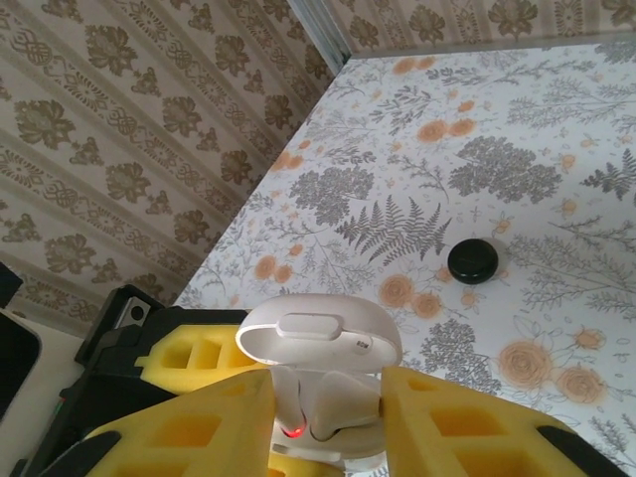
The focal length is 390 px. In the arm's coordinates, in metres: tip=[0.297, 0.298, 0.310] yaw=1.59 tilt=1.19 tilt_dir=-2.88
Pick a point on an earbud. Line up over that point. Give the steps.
Earbud: at (348, 402)
Spot straight below the gripper: (327, 387)
Offset right in the image ≈ 0.004 m
Offset up in the image ≈ -0.003 m
Image right, in the arm's axes = (cos(yaw), sin(yaw)) = (cos(1.59), sin(1.59)) = (-0.019, 1.000)
Image up, in the arm's axes = (-sin(yaw), cos(yaw)) = (-1.000, -0.019)
Move = offset right * image right + offset up * image up = 0.004 * (-0.019, 1.000) + (-0.003) * (-1.000, -0.019) = (0.003, 0.004) m
New position = tip + move = (0.297, 0.298) + (0.003, 0.004) = (0.300, 0.302) m
Distance to move = sqrt(0.003^2 + 0.004^2) = 0.005 m
Lined up to begin with (within 0.02 m)? 0.005 < 0.02, so yes
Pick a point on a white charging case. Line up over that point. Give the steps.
White charging case: at (316, 335)
Spot straight below the gripper: (327, 387)
Offset right in the image ≈ 0.002 m
Offset up in the image ≈ 0.011 m
Image right, in the arm's axes = (cos(yaw), sin(yaw)) = (cos(1.59), sin(1.59)) = (-0.019, 1.000)
Image up, in the arm's axes = (-sin(yaw), cos(yaw)) = (-1.000, -0.019)
Move = offset right * image right + offset up * image up = 0.002 * (-0.019, 1.000) + 0.011 * (-1.000, -0.019) = (-0.011, 0.002) m
New position = tip + move = (0.297, 0.298) + (-0.011, 0.002) = (0.286, 0.300) m
Distance to move = sqrt((-0.011)^2 + 0.002^2) = 0.011 m
Lined up to begin with (within 0.02 m)? 0.011 < 0.02, so yes
